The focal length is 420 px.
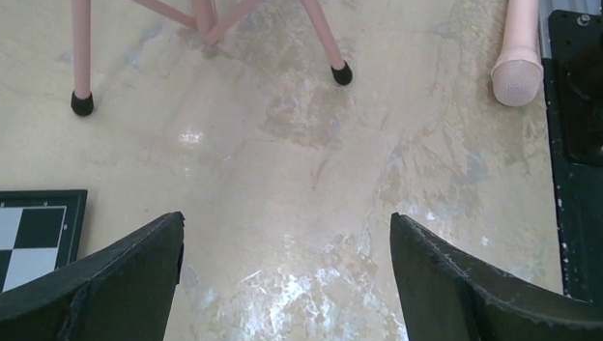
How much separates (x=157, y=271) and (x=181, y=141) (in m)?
0.302

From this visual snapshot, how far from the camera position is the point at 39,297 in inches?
3.14

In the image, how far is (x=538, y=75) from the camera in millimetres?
409

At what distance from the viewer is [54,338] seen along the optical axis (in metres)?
0.073

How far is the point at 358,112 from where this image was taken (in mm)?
431

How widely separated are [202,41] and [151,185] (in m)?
0.173

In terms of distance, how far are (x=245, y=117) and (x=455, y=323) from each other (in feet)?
1.173

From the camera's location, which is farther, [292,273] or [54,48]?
[54,48]

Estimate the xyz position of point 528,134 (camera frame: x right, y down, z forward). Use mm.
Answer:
(238, -38, 430)

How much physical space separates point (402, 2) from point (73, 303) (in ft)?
1.638

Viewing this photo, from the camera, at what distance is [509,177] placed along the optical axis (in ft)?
1.347

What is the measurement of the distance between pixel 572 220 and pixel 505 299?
0.388 metres

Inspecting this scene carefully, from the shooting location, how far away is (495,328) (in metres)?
0.070

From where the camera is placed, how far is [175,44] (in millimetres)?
453

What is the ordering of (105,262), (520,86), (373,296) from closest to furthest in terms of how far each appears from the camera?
(105,262)
(373,296)
(520,86)

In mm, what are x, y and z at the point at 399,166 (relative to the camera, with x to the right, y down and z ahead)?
(97, -4, 410)

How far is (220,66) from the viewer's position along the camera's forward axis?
1.461 feet

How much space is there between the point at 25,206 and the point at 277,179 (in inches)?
8.63

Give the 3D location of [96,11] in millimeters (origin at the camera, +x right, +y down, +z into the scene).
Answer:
(-234, -181, 466)

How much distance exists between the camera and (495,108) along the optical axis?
1.444ft

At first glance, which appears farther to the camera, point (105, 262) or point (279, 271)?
point (279, 271)

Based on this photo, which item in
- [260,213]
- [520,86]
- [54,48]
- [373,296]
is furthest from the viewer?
[54,48]

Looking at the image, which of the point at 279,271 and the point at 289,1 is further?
the point at 289,1
